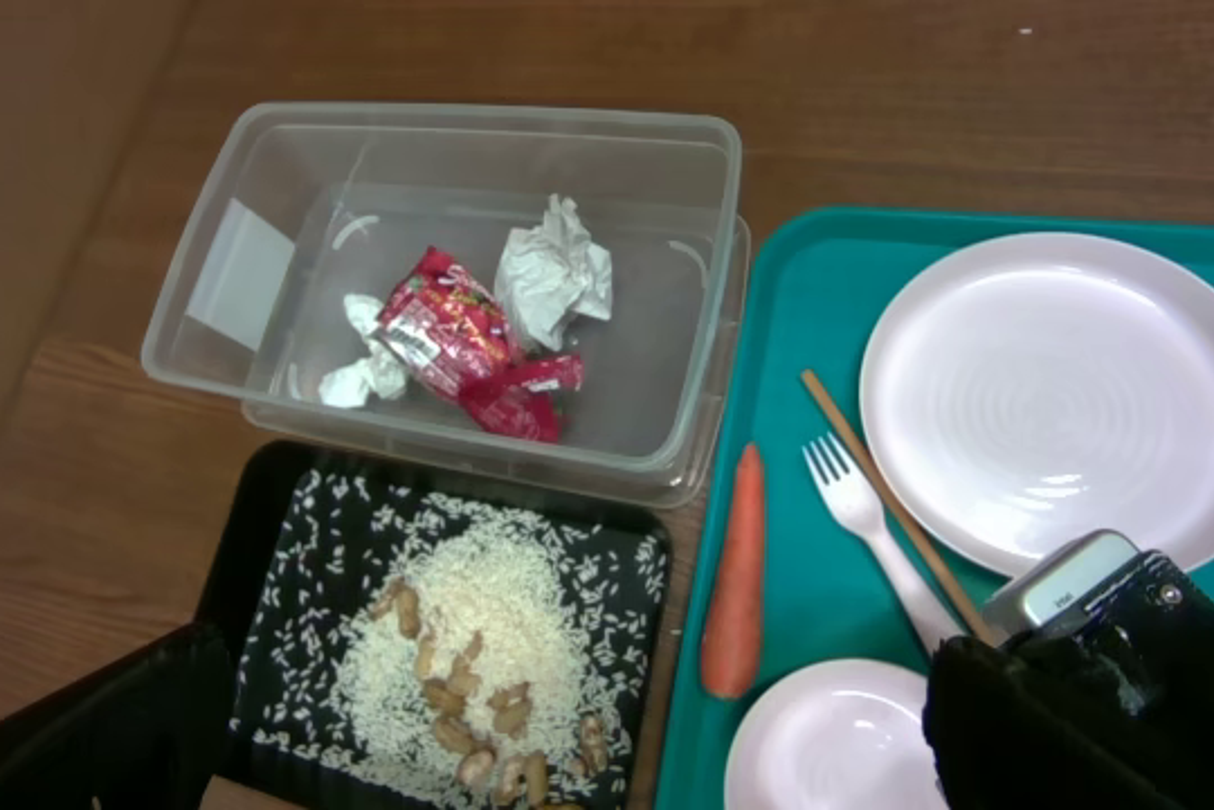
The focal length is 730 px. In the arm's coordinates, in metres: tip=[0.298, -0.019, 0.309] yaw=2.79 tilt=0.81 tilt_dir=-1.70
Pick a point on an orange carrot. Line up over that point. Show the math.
Orange carrot: pixel (731, 640)
Spot straight below the gripper: (709, 662)
Offset right in the picture ~ 0.011 m
Offset up in the picture ~ 0.010 m
Picture right, in the arm's axes = (cos(yaw), sin(yaw)) = (cos(2.79), sin(2.79)) = (-0.939, 0.344)
Picture up, in the arm's axes = (-sin(yaw), cos(yaw)) = (-0.344, -0.939)
Move = offset right * picture right + offset up * picture up = 0.011 * (-0.939, 0.344) + 0.010 * (-0.344, -0.939) = (-0.014, -0.006) m
Goal = tip + move = (0.298, -0.019) + (-0.014, -0.006) = (0.284, -0.025) m
Distance to move = sqrt((-0.014)**2 + (-0.006)**2) = 0.015 m
Lined up to begin with (within 0.02 m)? 0.015 < 0.02, so yes
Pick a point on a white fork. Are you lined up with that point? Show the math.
White fork: pixel (841, 484)
Spot straight below the gripper: (709, 662)
Offset right in the picture ~ 0.073 m
Offset up in the picture ~ 0.089 m
Picture right, in the arm's axes = (cos(yaw), sin(yaw)) = (cos(2.79), sin(2.79)) = (-0.939, 0.344)
Picture up, in the arm's axes = (-sin(yaw), cos(yaw)) = (-0.344, -0.939)
Move = offset right * picture right + offset up * picture up = 0.073 * (-0.939, 0.344) + 0.089 * (-0.344, -0.939) = (-0.099, -0.058) m
Goal = tip + move = (0.298, -0.019) + (-0.099, -0.058) = (0.199, -0.077) m
Distance to move = sqrt((-0.099)**2 + (-0.058)**2) = 0.115 m
Lined up (within 0.02 m)? 0.115 >= 0.02, so no
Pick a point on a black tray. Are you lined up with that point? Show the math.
Black tray: pixel (261, 766)
Spot straight below the gripper: (709, 662)
Offset right in the picture ~ -0.264 m
Offset up in the picture ~ -0.061 m
Picture right, in the arm's axes = (cos(yaw), sin(yaw)) = (cos(2.79), sin(2.79)) = (-0.939, 0.344)
Picture up, in the arm's axes = (-sin(yaw), cos(yaw)) = (-0.344, -0.939)
Move = offset right * picture right + offset up * picture up = -0.264 * (-0.939, 0.344) + (-0.061) * (-0.344, -0.939) = (0.269, -0.034) m
Goal = tip + move = (0.298, -0.019) + (0.269, -0.034) = (0.567, -0.053) m
Distance to move = sqrt(0.269**2 + (-0.034)**2) = 0.271 m
Lined up (within 0.02 m)? 0.271 >= 0.02, so no
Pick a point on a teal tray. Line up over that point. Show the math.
Teal tray: pixel (841, 257)
Spot straight below the gripper: (709, 662)
Offset right in the picture ~ 0.088 m
Offset up in the picture ~ 0.226 m
Picture right, in the arm's axes = (cos(yaw), sin(yaw)) = (cos(2.79), sin(2.79)) = (-0.939, 0.344)
Picture up, in the arm's axes = (-sin(yaw), cos(yaw)) = (-0.344, -0.939)
Move = offset right * picture right + offset up * picture up = 0.088 * (-0.939, 0.344) + 0.226 * (-0.344, -0.939) = (-0.160, -0.182) m
Goal = tip + move = (0.298, -0.019) + (-0.160, -0.182) = (0.138, -0.201) m
Distance to move = sqrt((-0.160)**2 + (-0.182)**2) = 0.242 m
Lined up to begin with (within 0.02 m)? 0.242 >= 0.02, so no
